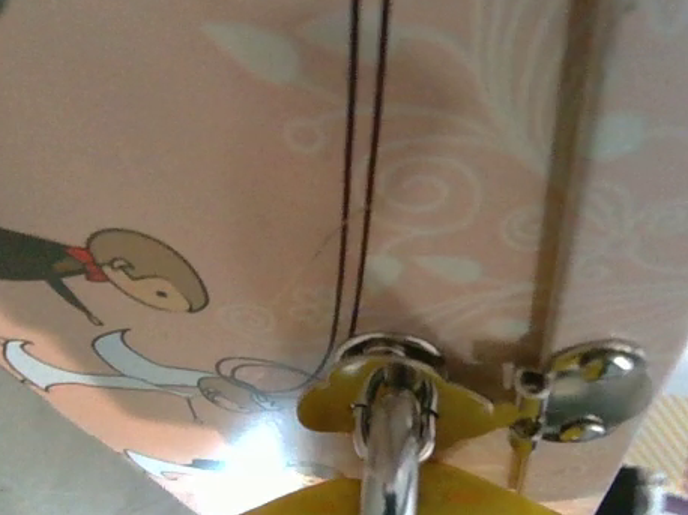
What depth does the camera see the spot at pixel (x=62, y=460) at?
approximately 0.145 m
What depth does the camera see the spot at pixel (x=75, y=442) at?
approximately 0.149 m
What depth does the camera see the spot at pixel (x=670, y=418) at?
approximately 0.511 m
What depth does the camera see the spot at pixel (x=537, y=299) at?
approximately 0.063 m
What depth does the camera see the spot at pixel (x=494, y=361) at?
approximately 0.070 m
What depth does the camera see the spot at pixel (x=556, y=292) at?
approximately 0.062 m
Could you estimate how far the spot at pixel (x=146, y=493) is from the camera?
approximately 0.179 m
How far are the spot at pixel (x=494, y=361) and the spot at pixel (x=146, y=493) from each other?
approximately 0.147 m
